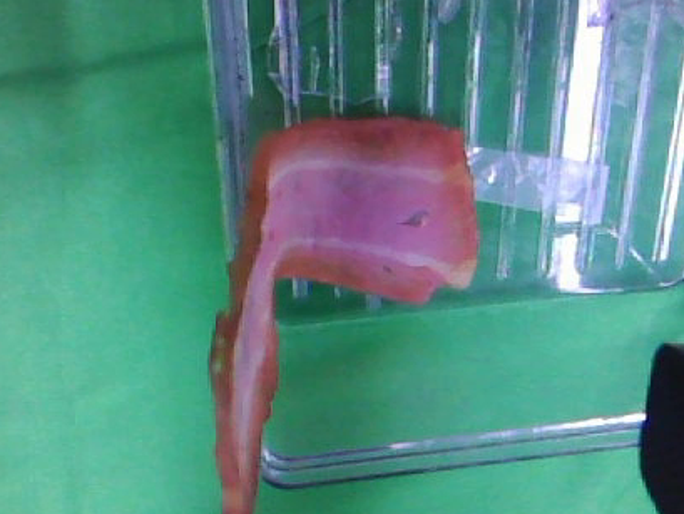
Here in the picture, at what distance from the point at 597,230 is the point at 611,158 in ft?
0.07

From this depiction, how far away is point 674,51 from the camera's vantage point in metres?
0.20

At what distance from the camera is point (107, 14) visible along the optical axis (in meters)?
0.17

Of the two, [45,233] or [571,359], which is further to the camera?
[571,359]

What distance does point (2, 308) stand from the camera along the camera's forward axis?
207 mm

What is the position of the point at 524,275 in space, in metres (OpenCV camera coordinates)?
(0.049, 0.005, 0.227)

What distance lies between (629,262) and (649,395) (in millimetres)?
113

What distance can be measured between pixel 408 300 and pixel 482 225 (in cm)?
2.7

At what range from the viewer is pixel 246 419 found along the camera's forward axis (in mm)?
128

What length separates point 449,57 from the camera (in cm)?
19.2

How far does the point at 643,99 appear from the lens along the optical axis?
0.21m

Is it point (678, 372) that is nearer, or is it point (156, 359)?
point (678, 372)

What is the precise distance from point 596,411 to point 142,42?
17.2 centimetres

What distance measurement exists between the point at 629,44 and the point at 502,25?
0.03 m

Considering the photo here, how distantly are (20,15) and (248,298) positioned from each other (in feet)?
0.31

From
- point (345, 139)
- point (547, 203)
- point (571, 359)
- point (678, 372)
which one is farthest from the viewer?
point (571, 359)

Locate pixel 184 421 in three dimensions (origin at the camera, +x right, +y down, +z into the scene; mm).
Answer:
(-44, 46, 235)

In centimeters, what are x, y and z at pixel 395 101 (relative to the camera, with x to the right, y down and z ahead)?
(1.3, -3.7, 19.6)

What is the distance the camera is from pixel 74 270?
0.20 meters

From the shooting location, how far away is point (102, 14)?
17.5 centimetres

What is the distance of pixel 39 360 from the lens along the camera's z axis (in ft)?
0.71

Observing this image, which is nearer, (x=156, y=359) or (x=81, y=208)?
(x=81, y=208)

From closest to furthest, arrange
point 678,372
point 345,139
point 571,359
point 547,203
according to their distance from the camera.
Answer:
point 678,372 → point 345,139 → point 547,203 → point 571,359
